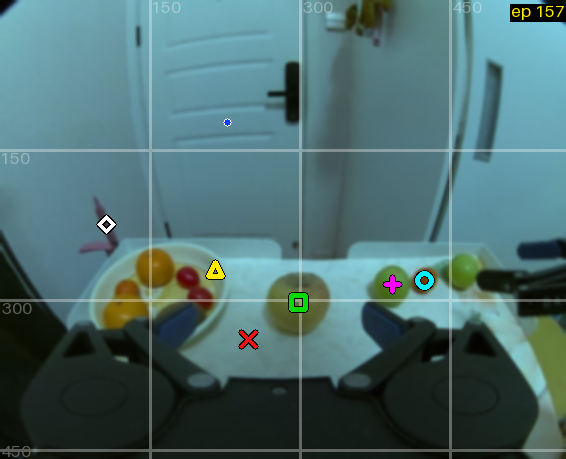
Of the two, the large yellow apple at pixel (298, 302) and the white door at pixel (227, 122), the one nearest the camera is the large yellow apple.
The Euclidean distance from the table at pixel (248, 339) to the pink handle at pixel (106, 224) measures 43.5 centimetres.
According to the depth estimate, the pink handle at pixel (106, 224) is 50.1 centimetres from the camera.
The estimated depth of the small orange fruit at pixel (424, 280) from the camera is 34.6 centimetres.
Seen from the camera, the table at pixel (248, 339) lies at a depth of 30.2 centimetres.
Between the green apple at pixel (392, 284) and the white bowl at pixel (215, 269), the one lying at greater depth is the white bowl.
